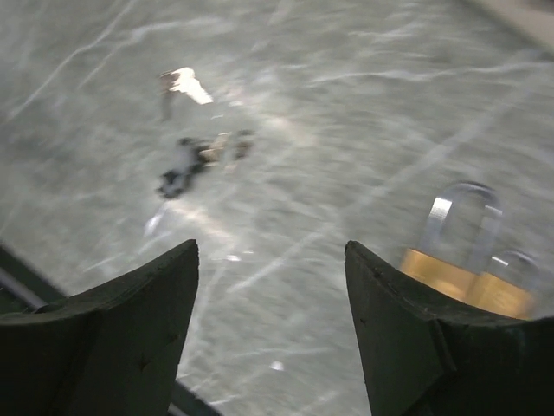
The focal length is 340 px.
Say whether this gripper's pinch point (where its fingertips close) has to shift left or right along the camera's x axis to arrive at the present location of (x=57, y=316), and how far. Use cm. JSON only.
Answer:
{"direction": "left", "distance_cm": 3.9}

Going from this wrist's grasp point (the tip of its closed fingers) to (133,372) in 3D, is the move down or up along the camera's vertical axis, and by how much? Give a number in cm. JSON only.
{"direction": "down", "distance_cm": 2.2}

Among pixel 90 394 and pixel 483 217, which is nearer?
pixel 90 394

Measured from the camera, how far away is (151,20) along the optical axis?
32.5cm

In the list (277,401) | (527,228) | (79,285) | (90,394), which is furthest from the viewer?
(79,285)

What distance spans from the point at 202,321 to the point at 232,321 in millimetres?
29

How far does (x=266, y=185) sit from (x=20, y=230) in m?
0.27

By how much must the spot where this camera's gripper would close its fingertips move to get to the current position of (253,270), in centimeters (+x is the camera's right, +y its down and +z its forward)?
(-2.2, 4.1, 16.5)

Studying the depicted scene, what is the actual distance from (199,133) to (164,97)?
5.0 cm

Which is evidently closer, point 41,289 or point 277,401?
point 277,401

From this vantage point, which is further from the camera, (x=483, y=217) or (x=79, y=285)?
(x=79, y=285)

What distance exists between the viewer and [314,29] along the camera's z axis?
0.984 ft

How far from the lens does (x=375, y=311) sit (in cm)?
9.7

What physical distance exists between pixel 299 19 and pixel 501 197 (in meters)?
0.23

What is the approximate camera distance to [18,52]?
349 millimetres

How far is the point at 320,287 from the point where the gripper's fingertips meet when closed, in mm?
169

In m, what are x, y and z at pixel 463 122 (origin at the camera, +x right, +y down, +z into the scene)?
(0.151, -0.070, 0.282)

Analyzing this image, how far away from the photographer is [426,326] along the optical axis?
0.207 feet

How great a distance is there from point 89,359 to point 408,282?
3.15 inches

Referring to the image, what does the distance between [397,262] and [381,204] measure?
0.171 feet

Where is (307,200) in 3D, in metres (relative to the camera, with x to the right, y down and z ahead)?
(0.022, -0.005, 0.305)

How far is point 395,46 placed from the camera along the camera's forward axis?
290 mm

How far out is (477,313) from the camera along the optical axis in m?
0.08

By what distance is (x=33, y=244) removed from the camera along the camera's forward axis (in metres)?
0.35

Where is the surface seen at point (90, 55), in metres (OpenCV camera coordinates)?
(-0.192, -0.150, 0.336)

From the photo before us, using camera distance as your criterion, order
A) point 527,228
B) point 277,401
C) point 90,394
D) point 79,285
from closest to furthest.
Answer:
point 90,394 < point 527,228 < point 277,401 < point 79,285

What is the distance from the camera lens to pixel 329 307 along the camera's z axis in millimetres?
304
